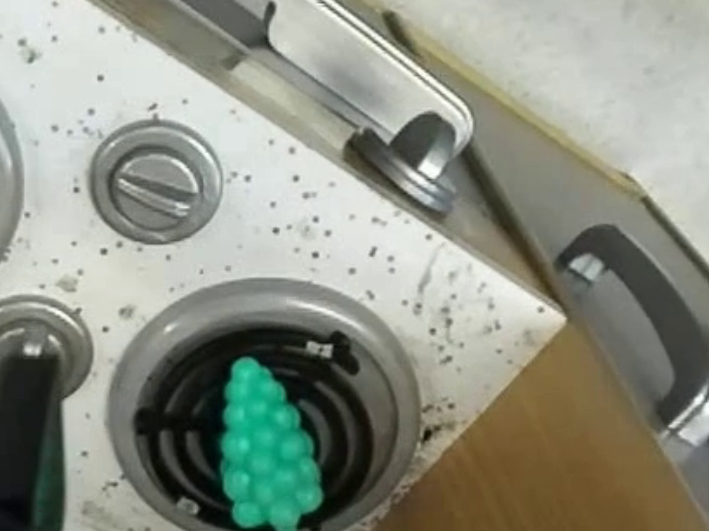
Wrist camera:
Compared with pixel (179, 332), pixel (353, 42) is farther from the lens by 11 cm.
Pixel (138, 420) sits 55 cm from the camera.
The nearer to the camera, of pixel (565, 11) and pixel (324, 4), is pixel (324, 4).
The distance separating pixel (419, 143) and pixel (324, 4) is roughly 11 cm.
The scene depth at pixel (419, 143) is 57 cm.
Measured from the camera, pixel (360, 44) is 65 cm away.
The distance separating pixel (565, 11) and pixel (353, 42) is roughly 50 cm.
Measured point to point, pixel (138, 420) and pixel (360, 44) are 23 cm apart.
